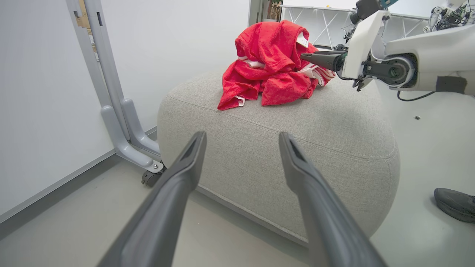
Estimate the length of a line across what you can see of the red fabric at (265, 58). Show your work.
True size ≈ 17.5 cm
Edges: (262, 22), (270, 104)
Apparent size = √((270 − 262)² + (104 − 22)²) = 82 px
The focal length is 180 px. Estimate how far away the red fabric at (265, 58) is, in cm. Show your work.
Depth = focal length × true size ÷ apparent size = 180 × 17.5 ÷ 82 = 38.4 cm
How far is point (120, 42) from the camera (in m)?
0.546
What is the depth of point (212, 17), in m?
0.903
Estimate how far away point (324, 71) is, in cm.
40.1
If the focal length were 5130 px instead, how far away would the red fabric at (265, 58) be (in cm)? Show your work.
Depth = focal length × true size ÷ apparent size = 5130 × 17.5 ÷ 82 = 1094.8 cm
